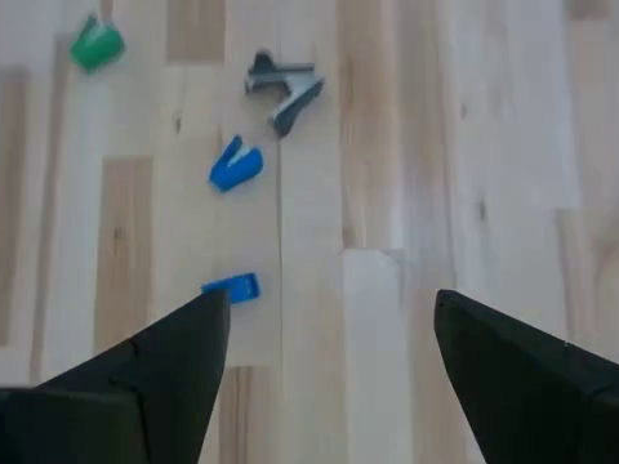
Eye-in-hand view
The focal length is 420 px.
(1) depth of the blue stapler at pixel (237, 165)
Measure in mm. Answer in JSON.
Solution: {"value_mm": 294}
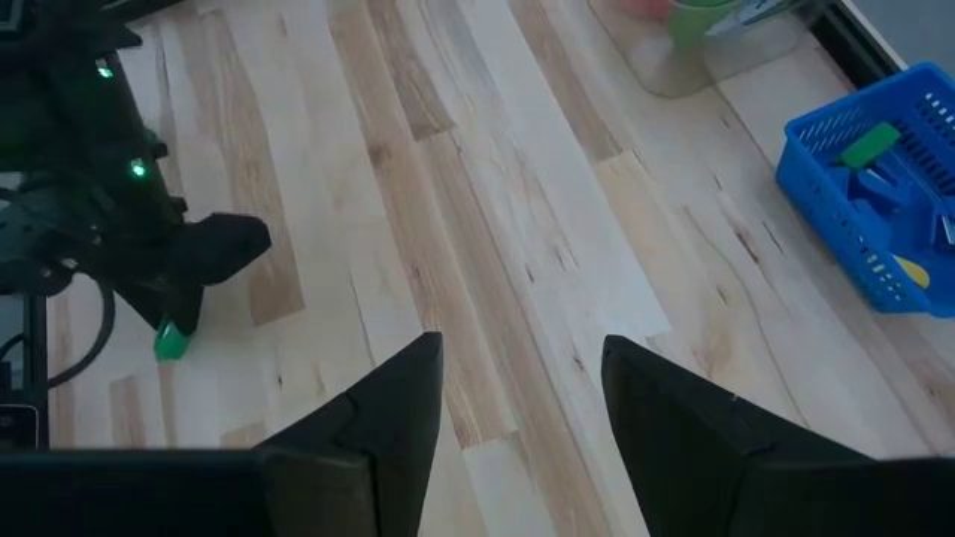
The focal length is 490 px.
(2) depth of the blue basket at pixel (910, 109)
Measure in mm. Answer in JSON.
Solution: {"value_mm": 349}
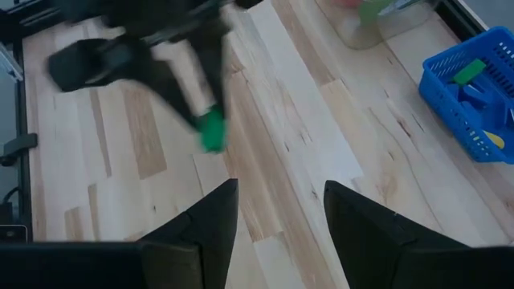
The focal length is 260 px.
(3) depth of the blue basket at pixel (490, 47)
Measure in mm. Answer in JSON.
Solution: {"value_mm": 342}
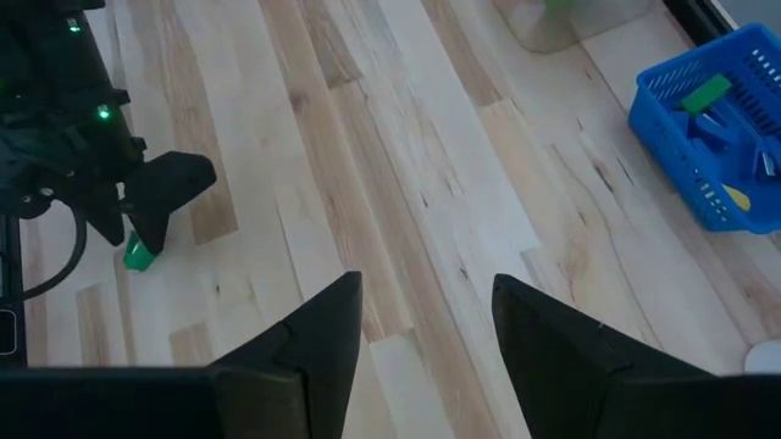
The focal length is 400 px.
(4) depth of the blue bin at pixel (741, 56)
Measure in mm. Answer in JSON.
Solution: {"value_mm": 340}
